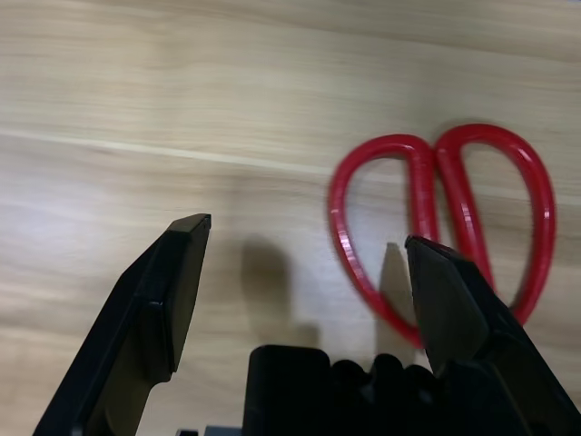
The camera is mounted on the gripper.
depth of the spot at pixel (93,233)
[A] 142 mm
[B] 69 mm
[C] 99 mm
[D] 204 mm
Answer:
[A] 142 mm
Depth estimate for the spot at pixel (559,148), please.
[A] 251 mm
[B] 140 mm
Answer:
[B] 140 mm
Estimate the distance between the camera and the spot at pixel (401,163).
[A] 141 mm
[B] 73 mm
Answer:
[A] 141 mm
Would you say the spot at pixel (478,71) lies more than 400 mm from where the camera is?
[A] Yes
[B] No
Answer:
[B] No
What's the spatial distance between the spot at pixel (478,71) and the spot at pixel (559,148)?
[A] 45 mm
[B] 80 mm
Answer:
[A] 45 mm
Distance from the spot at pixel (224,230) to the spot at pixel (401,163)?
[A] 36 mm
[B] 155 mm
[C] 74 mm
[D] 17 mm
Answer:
[C] 74 mm
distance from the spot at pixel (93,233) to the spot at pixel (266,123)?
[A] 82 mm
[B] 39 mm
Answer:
[A] 82 mm
